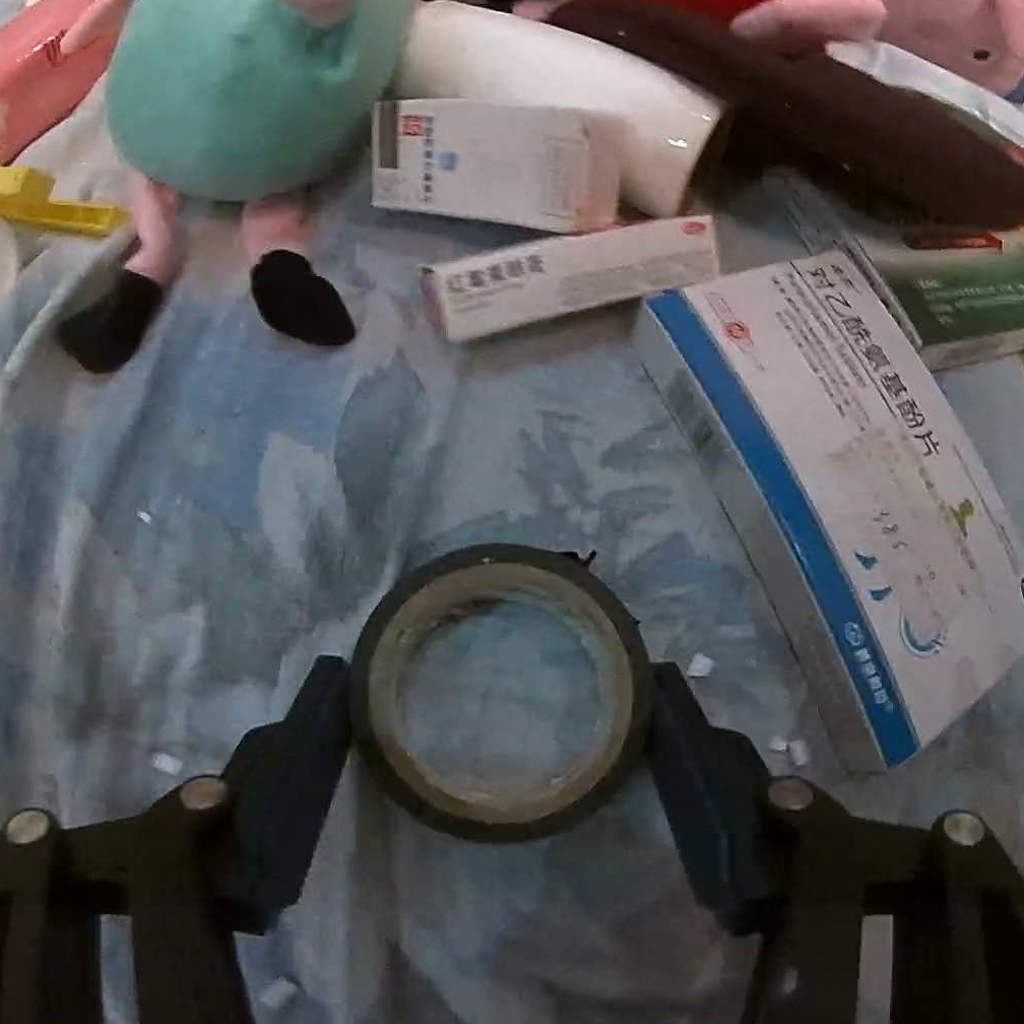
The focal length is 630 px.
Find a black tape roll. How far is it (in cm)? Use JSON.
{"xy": [522, 575], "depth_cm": 11.6}
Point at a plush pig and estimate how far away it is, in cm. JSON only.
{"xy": [263, 38], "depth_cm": 9.9}
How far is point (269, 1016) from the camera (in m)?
0.096
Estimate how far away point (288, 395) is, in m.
0.144
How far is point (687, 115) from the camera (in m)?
0.128
